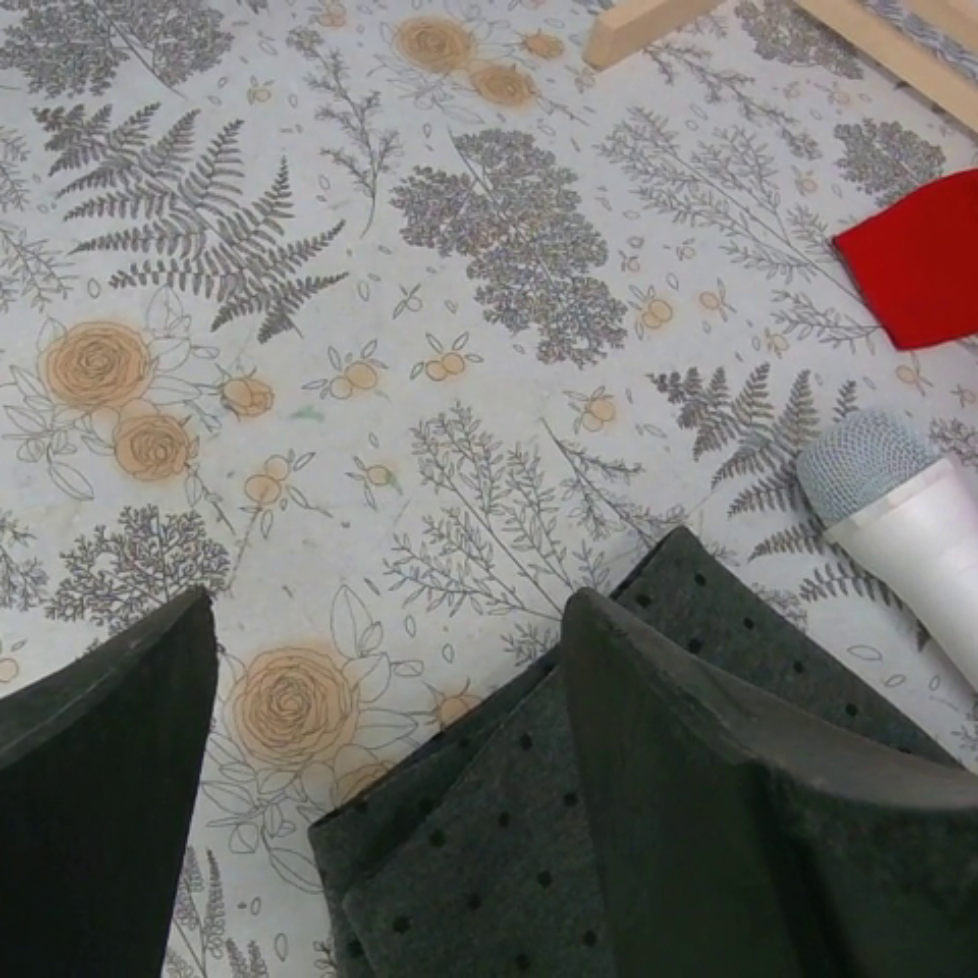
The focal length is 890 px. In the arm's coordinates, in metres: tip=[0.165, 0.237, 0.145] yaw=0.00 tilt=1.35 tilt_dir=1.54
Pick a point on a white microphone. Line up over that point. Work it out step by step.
White microphone: pixel (895, 508)
Going straight down, the gripper lands at: (347, 762)
Error right in the picture ~ 0.178 m
Error up in the picture ~ 0.076 m
Picture right, in the arm's axes = (cos(yaw), sin(yaw)) = (cos(0.00), sin(0.00)) = (1.000, 0.000)
Picture up, in the arm's axes = (-sin(yaw), cos(yaw)) = (0.000, 1.000)
Move = error right * picture right + error up * picture up = 0.178 * (1.000, 0.000) + 0.076 * (0.000, 1.000) = (0.178, 0.076) m
Goal = tip + move = (0.165, 0.237) + (0.178, 0.076) = (0.343, 0.313) m
Length of the move = sqrt(0.178**2 + 0.076**2) = 0.194 m
Lined up to begin with (within 0.02 m)? 0.194 >= 0.02, so no
